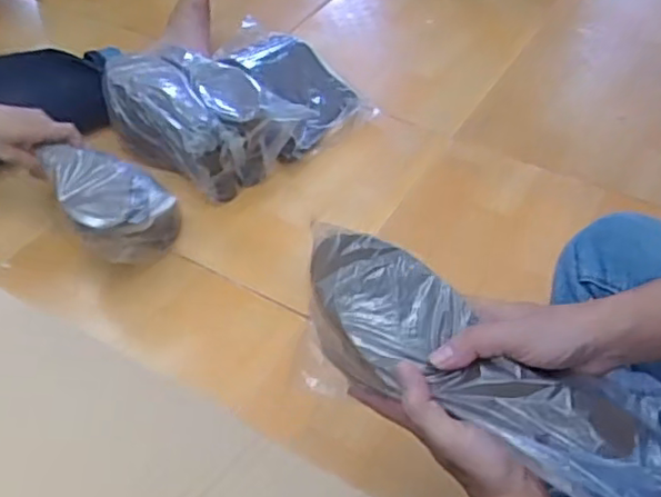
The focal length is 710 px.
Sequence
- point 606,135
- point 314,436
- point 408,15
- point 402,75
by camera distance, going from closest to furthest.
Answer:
1. point 314,436
2. point 606,135
3. point 402,75
4. point 408,15

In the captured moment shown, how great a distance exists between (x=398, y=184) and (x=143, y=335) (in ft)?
1.456

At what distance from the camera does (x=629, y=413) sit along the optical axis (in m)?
0.486

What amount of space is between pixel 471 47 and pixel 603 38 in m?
0.251

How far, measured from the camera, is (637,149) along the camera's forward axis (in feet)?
3.459

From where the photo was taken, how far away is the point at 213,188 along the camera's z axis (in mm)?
991

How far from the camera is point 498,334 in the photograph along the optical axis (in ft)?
1.552

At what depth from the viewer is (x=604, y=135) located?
1.095 m

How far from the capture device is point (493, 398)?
18.46 inches

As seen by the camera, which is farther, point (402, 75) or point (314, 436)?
point (402, 75)

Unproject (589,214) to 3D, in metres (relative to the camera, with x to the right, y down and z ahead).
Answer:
(0.358, -0.048, 0.980)

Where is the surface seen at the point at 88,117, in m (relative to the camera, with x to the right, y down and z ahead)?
(-0.390, -0.211, 1.154)

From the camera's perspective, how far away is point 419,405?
461mm

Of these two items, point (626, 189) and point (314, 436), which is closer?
point (314, 436)

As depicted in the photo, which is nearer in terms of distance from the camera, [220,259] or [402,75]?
[220,259]

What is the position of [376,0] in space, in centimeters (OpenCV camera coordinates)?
(9.0, -48.8, 140.3)

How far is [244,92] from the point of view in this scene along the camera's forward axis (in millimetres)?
989

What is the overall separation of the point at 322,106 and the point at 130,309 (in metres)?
0.438

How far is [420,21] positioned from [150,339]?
842 millimetres

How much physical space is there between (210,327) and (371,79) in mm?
563

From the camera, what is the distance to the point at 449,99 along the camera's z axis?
1201mm

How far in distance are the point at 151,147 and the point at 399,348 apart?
2.208 ft

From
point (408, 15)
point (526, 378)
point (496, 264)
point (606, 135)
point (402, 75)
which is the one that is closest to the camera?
point (526, 378)
